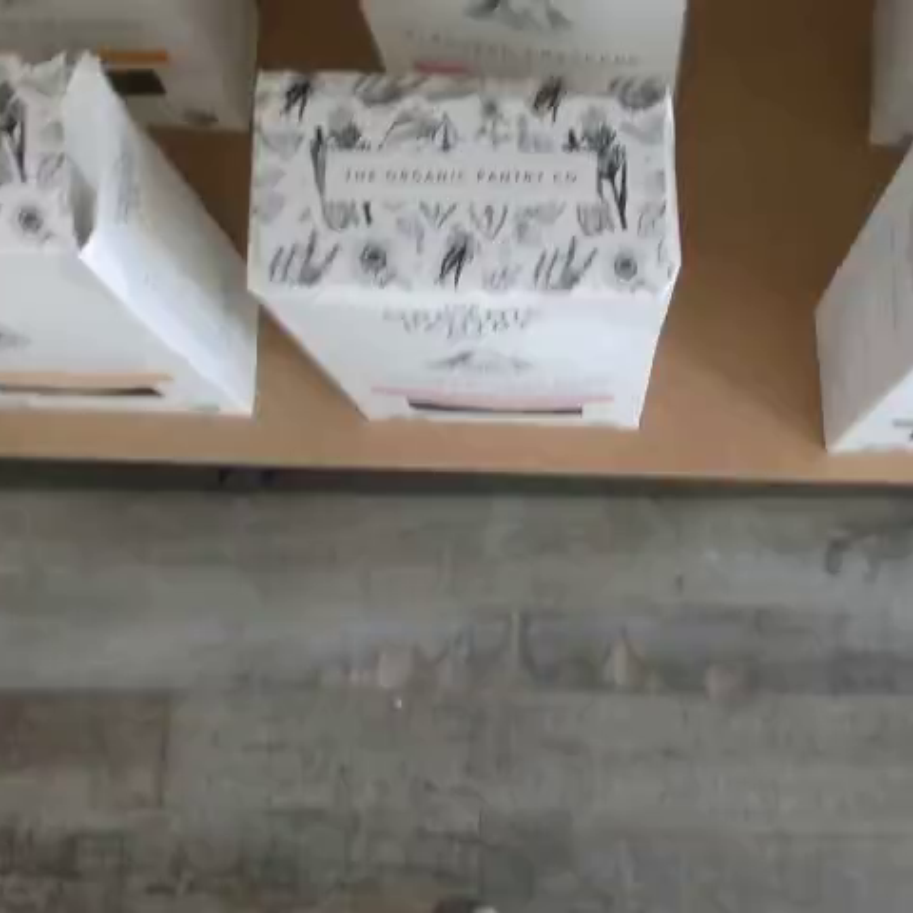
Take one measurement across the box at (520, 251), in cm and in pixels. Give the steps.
Real size ≈ 12.1 cm
Endpoints: (252, 241), (680, 257)
Size in pixels = √((680 − 252)² + (257 − 241)²) = 428 px
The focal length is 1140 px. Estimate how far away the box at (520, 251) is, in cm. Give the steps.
Distance = focal length × real size / size in pixels = 1140 × 12.1 / 428 = 32.2 cm
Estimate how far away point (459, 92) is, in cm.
32.8
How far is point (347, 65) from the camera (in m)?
0.535
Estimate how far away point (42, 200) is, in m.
0.325
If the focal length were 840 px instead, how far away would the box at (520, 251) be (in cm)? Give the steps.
Distance = focal length × real size / size in pixels = 840 × 12.1 / 428 = 23.7 cm
